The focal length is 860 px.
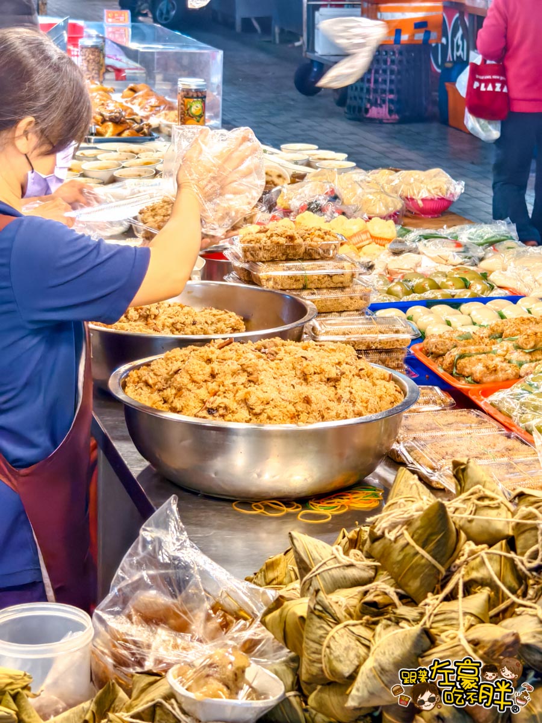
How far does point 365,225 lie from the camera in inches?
162

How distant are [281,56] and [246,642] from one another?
16878 mm

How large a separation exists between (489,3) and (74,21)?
461cm

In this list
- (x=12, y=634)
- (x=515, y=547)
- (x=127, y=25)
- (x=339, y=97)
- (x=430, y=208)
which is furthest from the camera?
(x=339, y=97)

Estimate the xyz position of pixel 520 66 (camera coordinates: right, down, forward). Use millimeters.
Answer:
(1738, -2057, 5969)

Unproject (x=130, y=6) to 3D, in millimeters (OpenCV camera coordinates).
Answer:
(-2405, -6099, 14695)

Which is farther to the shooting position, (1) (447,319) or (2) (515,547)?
(1) (447,319)

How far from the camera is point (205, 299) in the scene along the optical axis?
2.69 m

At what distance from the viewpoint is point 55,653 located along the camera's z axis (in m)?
1.12

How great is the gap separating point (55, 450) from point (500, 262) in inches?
103

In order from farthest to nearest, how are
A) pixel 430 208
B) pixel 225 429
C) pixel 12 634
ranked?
pixel 430 208
pixel 225 429
pixel 12 634

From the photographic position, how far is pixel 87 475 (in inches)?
75.5

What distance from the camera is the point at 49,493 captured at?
1.74 meters

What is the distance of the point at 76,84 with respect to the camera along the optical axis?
1676 mm

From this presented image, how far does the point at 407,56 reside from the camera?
448 inches

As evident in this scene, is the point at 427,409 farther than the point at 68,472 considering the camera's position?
Yes

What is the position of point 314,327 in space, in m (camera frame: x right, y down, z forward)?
(0.12, -0.10, 2.44)

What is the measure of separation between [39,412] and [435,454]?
87 centimetres

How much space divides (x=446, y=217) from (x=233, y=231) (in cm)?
200

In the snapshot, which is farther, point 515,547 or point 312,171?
point 312,171

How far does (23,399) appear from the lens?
1707mm

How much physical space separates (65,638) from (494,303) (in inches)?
96.7

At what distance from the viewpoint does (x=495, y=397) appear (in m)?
2.40
